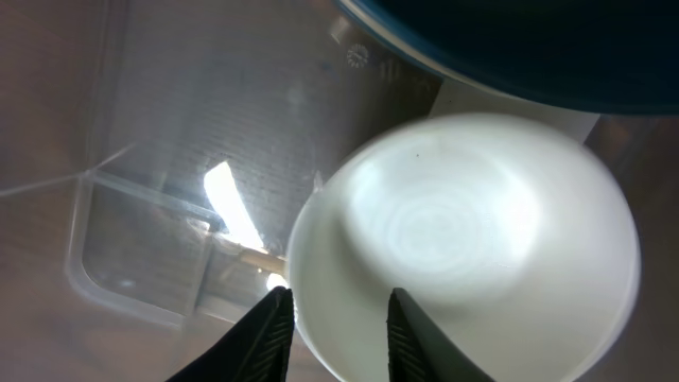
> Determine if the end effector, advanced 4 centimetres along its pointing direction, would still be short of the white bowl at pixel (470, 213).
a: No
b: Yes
b
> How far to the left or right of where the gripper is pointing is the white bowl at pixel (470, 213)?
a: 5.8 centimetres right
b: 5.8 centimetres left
a
